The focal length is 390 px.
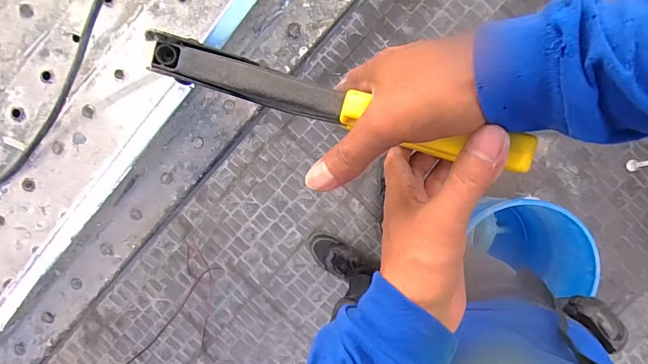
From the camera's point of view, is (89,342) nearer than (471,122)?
No

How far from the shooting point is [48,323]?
1.391 feet

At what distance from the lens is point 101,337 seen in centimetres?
139.9

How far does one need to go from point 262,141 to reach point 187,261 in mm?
488

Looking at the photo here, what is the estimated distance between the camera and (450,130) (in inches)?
7.36

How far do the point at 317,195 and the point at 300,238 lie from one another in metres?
0.156

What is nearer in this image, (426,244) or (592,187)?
(426,244)

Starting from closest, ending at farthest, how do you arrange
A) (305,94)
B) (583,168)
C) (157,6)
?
(305,94) < (157,6) < (583,168)

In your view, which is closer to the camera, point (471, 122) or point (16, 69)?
point (471, 122)

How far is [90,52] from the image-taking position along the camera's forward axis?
389 mm

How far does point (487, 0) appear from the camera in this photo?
3.984 feet

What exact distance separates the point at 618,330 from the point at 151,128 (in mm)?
1581

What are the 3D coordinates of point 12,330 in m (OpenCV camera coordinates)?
(-0.335, 0.160, 0.421)

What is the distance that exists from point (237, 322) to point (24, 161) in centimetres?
110.4

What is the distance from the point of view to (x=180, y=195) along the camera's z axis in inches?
16.19

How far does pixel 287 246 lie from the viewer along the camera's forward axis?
1.321 m

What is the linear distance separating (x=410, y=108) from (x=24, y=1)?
1.391 ft

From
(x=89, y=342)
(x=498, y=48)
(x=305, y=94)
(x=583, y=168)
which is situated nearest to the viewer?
(x=498, y=48)

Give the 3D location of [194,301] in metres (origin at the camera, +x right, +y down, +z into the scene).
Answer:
(-0.446, 0.413, 1.349)

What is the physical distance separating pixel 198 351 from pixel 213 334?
0.083 m

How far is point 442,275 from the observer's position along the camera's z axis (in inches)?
8.31

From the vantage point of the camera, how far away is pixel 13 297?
0.368 m

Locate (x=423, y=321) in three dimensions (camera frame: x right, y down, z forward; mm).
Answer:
(55, 77, 217)
